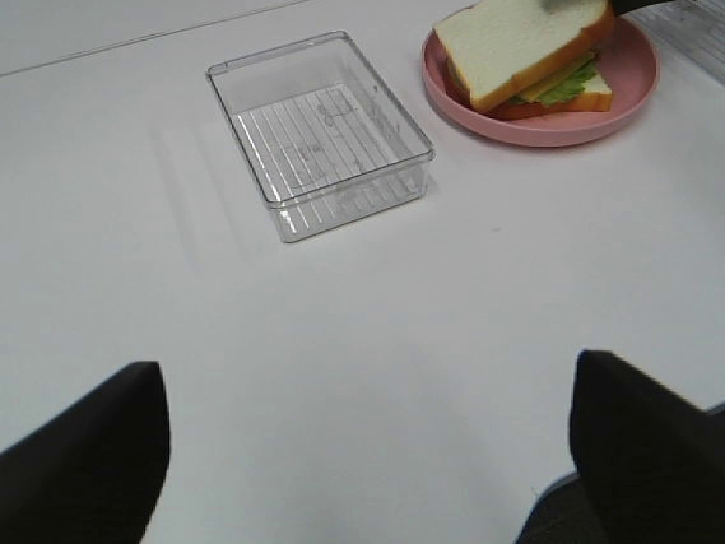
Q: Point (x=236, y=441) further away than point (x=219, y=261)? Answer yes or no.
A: no
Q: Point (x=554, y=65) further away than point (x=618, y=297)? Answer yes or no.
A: yes
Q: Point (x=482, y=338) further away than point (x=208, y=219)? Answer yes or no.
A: no
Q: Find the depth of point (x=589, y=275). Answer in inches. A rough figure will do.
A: Approximately 17 inches.
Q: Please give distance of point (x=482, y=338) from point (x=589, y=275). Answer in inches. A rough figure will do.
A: About 4 inches apart.
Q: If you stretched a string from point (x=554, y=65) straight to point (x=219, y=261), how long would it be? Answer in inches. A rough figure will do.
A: approx 13 inches
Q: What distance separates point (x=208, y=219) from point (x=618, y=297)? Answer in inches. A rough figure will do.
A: Roughly 12 inches in a straight line.
